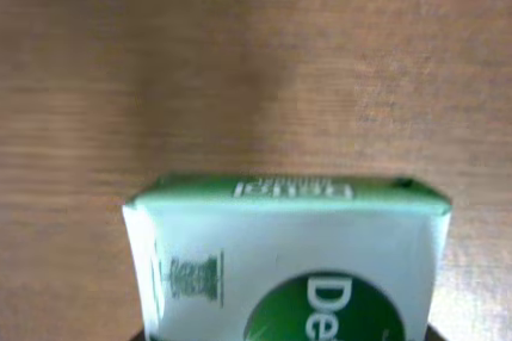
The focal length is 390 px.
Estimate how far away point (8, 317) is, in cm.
18.9
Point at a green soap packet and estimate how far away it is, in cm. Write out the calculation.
Location: (287, 261)
Endpoints: (140, 290), (432, 290)
Apparent size = 432 - 140 = 292 px
Actual size ≈ 5.0 cm
Distance from the camera = focal length × actual size / apparent size = 390 × 5.0 / 292 = 6.7 cm
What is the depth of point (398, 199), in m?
0.07
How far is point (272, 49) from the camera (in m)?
0.15
